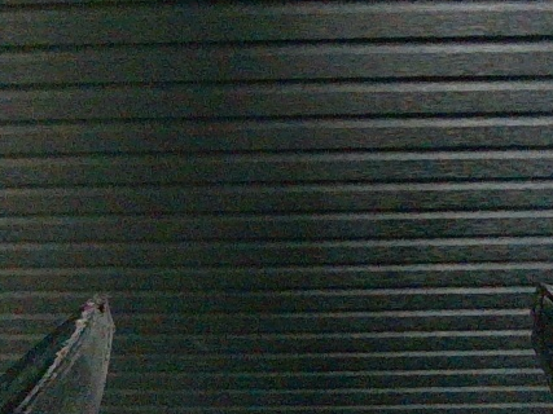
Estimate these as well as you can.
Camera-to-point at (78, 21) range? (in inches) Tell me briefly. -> Maybe 11.0 inches.
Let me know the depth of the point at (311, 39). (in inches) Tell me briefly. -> Looks like 11.3 inches.
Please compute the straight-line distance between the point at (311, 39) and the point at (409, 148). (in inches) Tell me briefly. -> About 3.6 inches apart.
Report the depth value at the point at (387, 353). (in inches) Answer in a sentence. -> The camera is 16.1 inches from the point at (387, 353).
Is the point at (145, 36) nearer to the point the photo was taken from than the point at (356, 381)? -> yes
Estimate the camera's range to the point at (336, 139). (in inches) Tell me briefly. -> 12.5 inches or so.
